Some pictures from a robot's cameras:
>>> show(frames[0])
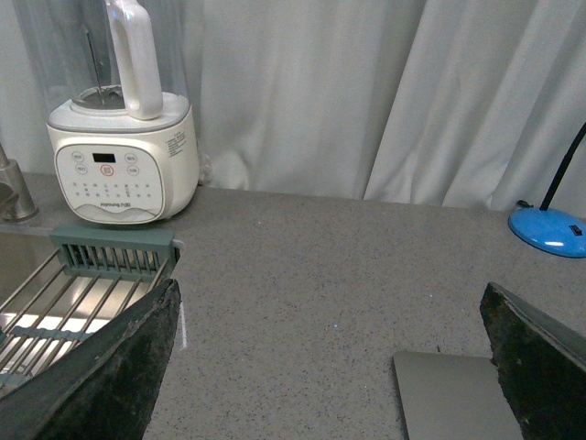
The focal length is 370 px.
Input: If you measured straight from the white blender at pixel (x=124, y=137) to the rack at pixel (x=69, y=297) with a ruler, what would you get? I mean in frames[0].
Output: 268 mm
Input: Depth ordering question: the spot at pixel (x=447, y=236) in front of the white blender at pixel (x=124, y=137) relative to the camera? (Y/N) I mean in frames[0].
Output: N
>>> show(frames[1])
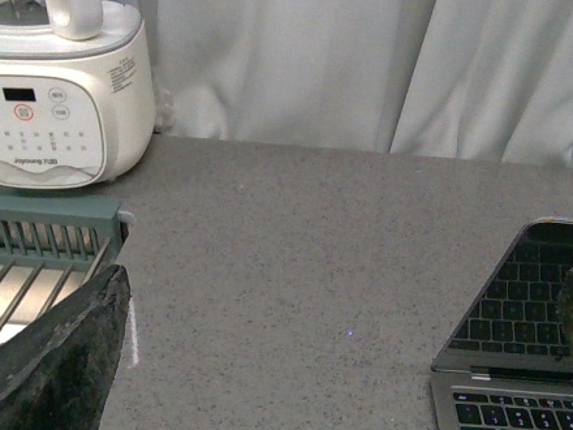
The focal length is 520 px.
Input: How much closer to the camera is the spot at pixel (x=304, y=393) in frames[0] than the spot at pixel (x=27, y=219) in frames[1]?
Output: 202 mm
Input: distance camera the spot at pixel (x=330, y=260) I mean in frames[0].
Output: 558 mm
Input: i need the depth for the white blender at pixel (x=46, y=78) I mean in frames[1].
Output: 495 mm
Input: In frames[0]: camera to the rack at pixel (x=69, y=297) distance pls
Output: 564 mm
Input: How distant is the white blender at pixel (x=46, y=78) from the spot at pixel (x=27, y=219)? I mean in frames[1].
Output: 168 mm
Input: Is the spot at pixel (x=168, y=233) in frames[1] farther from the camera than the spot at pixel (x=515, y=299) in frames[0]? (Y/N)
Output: Y
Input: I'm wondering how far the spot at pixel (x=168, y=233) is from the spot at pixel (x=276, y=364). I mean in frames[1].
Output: 197 mm
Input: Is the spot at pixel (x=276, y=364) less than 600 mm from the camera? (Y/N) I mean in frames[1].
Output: Y
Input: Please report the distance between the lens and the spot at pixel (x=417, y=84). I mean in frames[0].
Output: 593 mm
